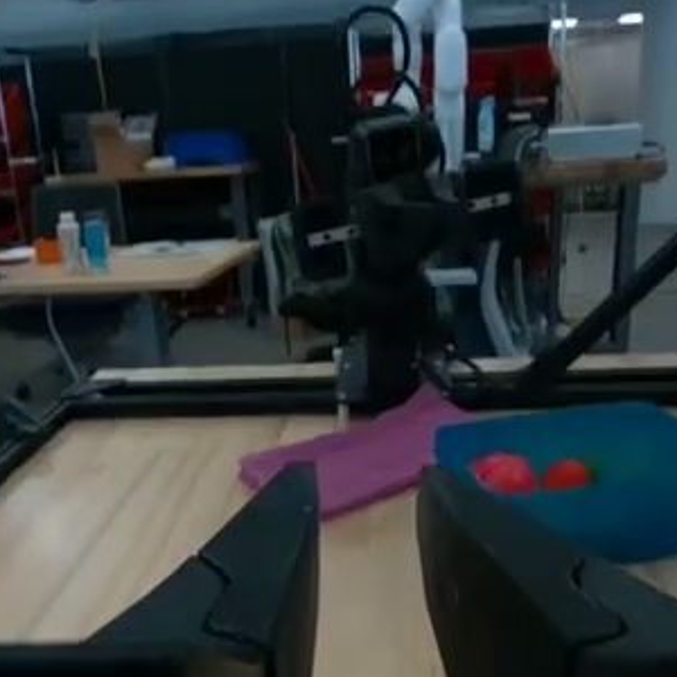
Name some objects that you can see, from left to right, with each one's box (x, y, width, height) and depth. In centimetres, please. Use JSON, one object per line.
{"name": "blue bottle", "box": [81, 210, 30, 63], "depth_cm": 225.6}
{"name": "cardboard box", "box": [88, 111, 65, 65], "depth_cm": 453.0}
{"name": "blue bin", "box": [165, 131, 83, 36], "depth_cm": 461.5}
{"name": "purple cloth", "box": [239, 388, 230, 131], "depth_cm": 63.9}
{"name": "wooden table", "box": [524, 156, 144, 196], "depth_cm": 229.1}
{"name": "red ball", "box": [544, 458, 50, 32], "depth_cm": 54.1}

